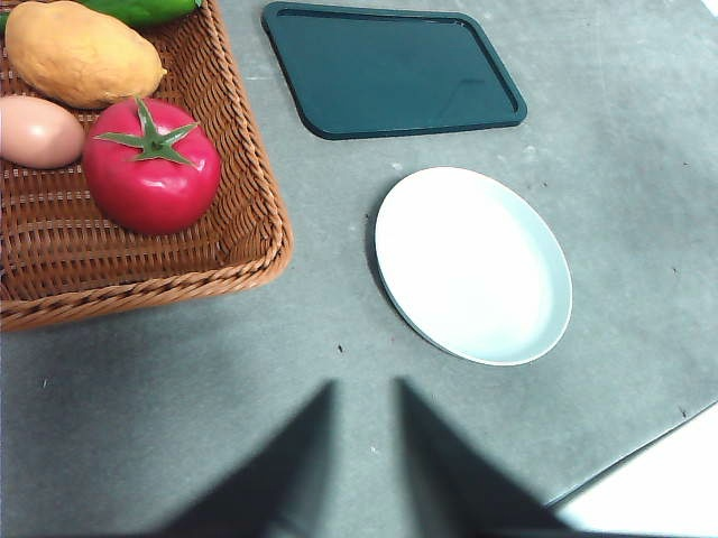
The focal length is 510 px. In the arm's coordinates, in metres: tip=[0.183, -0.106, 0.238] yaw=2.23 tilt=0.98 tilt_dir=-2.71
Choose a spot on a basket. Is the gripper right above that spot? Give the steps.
Basket: pixel (252, 230)
Spot straight below the gripper: (250, 518)
Gap right in the image ≈ -0.026 m
Gap up in the image ≈ 0.162 m
Image right, in the arm's axes = (cos(yaw), sin(yaw)) = (cos(2.23), sin(2.23)) = (-0.612, 0.790)
Image up, in the arm's axes = (-sin(yaw), cos(yaw)) = (-0.790, -0.612)
Move = gap right · image right + gap up · image up = -0.026 · (-0.612, 0.790) + 0.162 · (-0.790, -0.612) = (-0.112, -0.120) m
New position = tip + move = (0.183, -0.106) + (-0.112, -0.120) = (0.071, -0.226) m
Distance to move = √((-0.112)² + (-0.120)²) = 0.164 m
Lined up (within 0.02 m)? 0.164 ≥ 0.02, so no
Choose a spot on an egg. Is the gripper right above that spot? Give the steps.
Egg: pixel (39, 131)
Spot straight below the gripper: (250, 518)
Gap right in the image ≈ -0.161 m
Gap up in the image ≈ 0.199 m
Image right, in the arm's axes = (cos(yaw), sin(yaw)) = (cos(2.23), sin(2.23)) = (-0.612, 0.790)
Image up, in the arm's axes = (-sin(yaw), cos(yaw)) = (-0.790, -0.612)
Move = gap right · image right + gap up · image up = -0.161 · (-0.612, 0.790) + 0.199 · (-0.790, -0.612) = (-0.059, -0.249) m
New position = tip + move = (0.183, -0.106) + (-0.059, -0.249) = (0.124, -0.355) m
Distance to move = √((-0.059)² + (-0.249)²) = 0.256 m
Lined up (within 0.02 m)? 0.256 ≥ 0.02, so no
